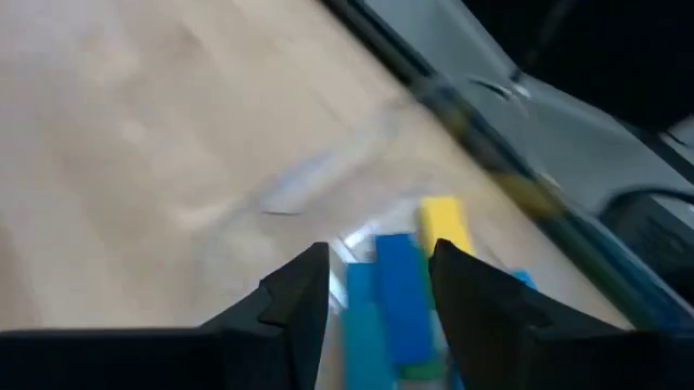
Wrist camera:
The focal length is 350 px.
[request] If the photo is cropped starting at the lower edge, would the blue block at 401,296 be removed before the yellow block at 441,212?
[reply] Yes
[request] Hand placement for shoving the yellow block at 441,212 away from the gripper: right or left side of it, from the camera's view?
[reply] Left
